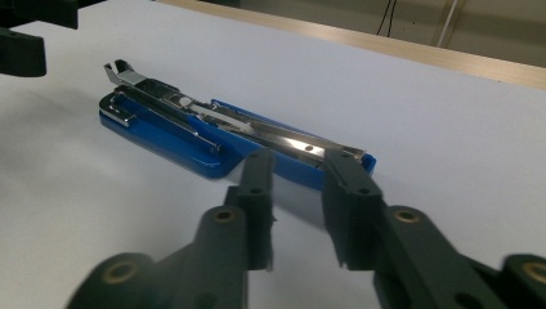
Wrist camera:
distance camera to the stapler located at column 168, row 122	19.6 cm.
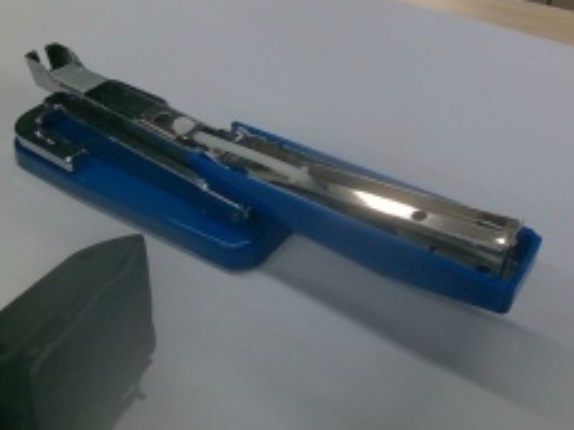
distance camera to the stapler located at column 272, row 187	17.1 cm.
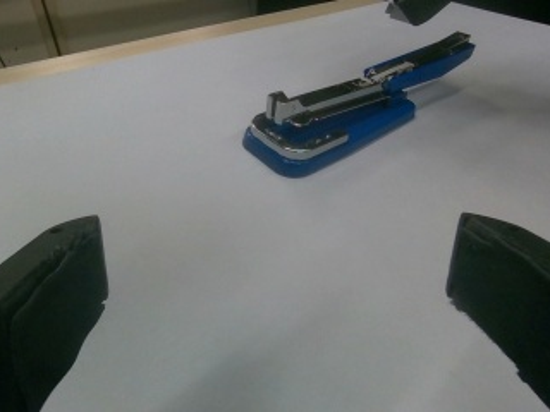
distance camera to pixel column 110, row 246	17.8 cm.
